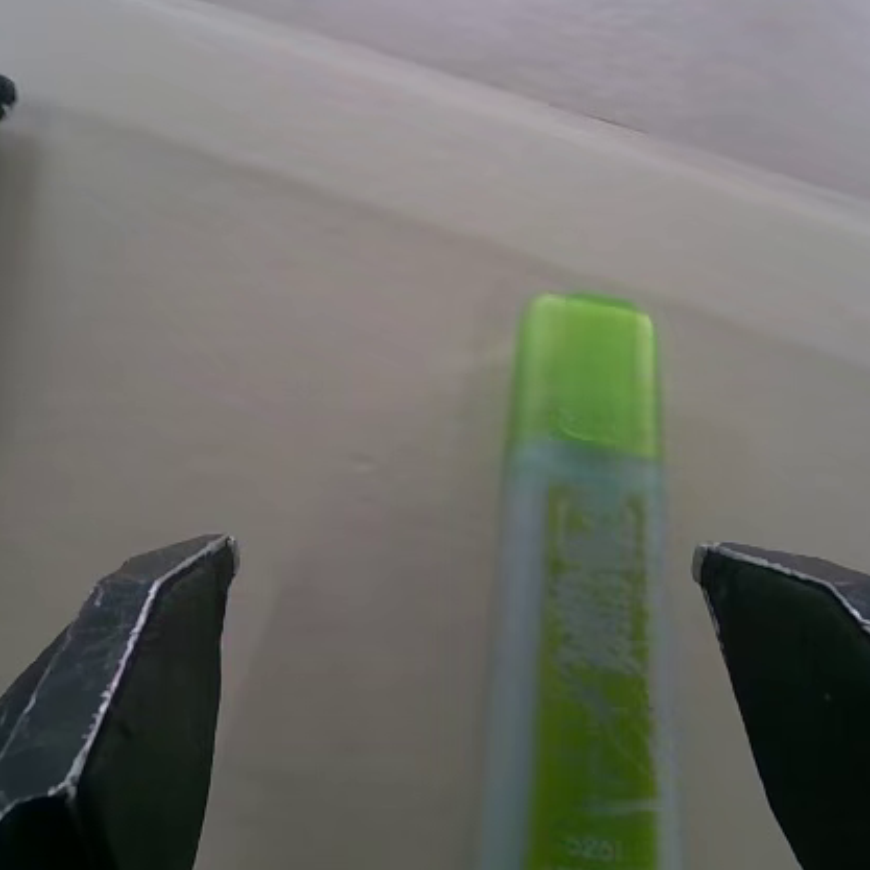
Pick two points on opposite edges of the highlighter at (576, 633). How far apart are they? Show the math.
Real size ≈ 2.2 cm
Edges: (496, 628), (658, 640)
Size in the image = √((658 - 496)² + (640 - 628)²) = 162 px
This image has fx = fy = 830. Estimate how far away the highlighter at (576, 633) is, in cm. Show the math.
Distance from the camera = focal length · real size / size in the image = 830 · 2.2 / 162 = 11.3 cm
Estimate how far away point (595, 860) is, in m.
0.096
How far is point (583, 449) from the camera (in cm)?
12.3
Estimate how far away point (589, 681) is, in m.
0.106
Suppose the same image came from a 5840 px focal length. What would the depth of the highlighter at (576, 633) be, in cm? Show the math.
Distance from the camera = focal length · real size / size in the image = 5840 · 2.2 / 162 = 79.3 cm
